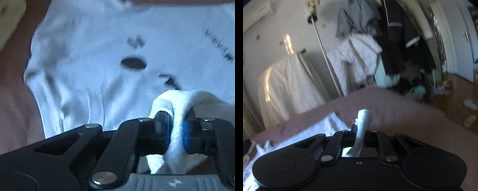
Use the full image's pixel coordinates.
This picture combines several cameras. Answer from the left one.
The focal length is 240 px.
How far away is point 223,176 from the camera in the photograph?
6.4cm

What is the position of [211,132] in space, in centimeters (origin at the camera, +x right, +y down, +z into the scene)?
(4.1, 1.8, 10.3)

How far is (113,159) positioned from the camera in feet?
0.259

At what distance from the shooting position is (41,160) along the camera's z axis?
76 mm

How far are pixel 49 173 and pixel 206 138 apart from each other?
69 millimetres

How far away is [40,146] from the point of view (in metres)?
0.087

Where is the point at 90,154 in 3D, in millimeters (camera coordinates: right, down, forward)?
(-11, 22, 89)

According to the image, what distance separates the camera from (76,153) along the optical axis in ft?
0.266

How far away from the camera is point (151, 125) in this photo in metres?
0.115

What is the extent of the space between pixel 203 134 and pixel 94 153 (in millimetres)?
51

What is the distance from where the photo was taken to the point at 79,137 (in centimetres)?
9.4

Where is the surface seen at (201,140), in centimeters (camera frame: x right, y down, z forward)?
(3.7, 2.1, 10.5)

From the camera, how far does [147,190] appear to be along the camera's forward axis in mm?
63

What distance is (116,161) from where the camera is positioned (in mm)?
78
